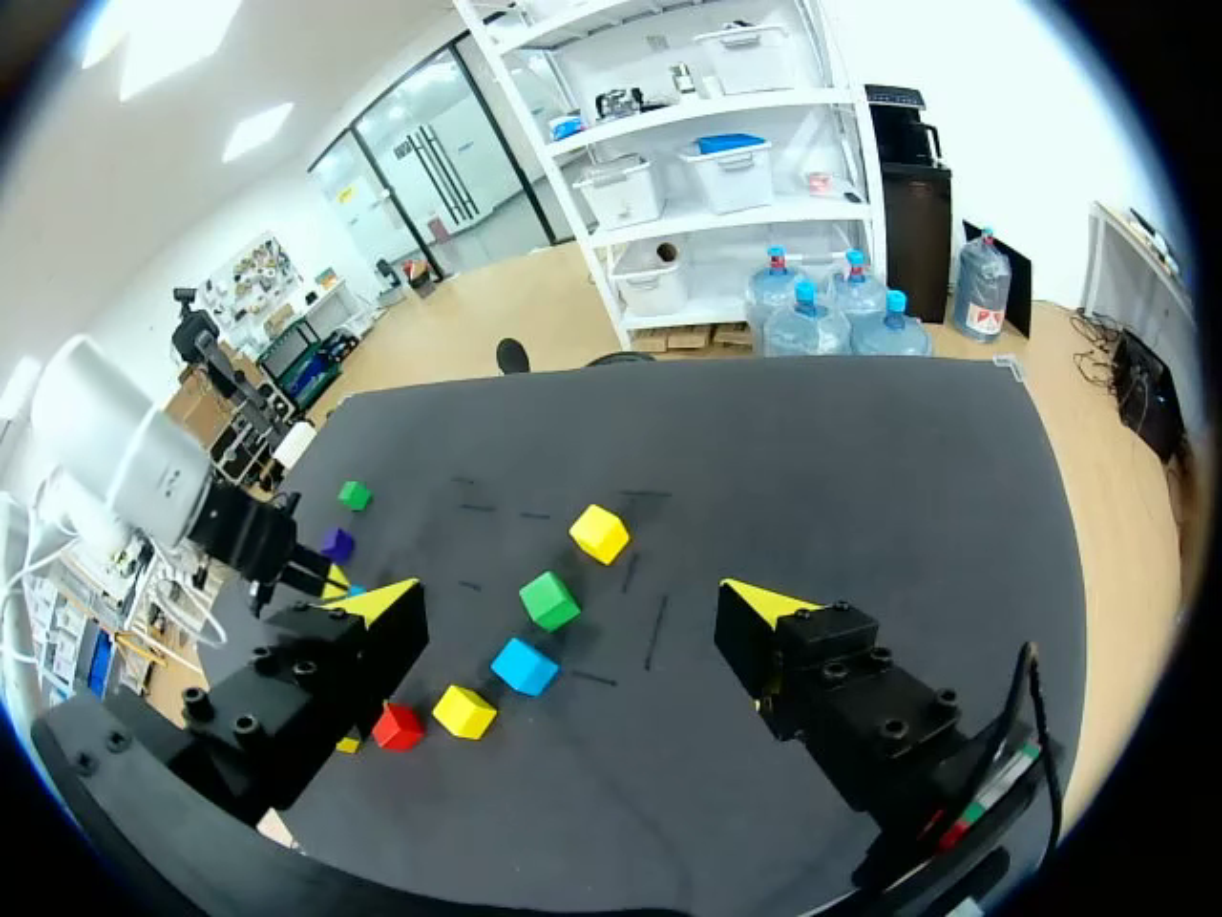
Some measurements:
1. Of the statements the blue cube at (520, 663) is nearer or the small purple cube at (337, 545) is nearer, regarding closeness to the lens, which one holds?
the blue cube is nearer
2. Hit the small purple cube at (337, 545) sideways toward the farthest side edge of the frame. Which way is that, right or left?
right
3. If something struck the small purple cube at (337, 545) on its left as seen in the photo, would the small purple cube at (337, 545) move toward the middle or the edge of the frame?
the middle
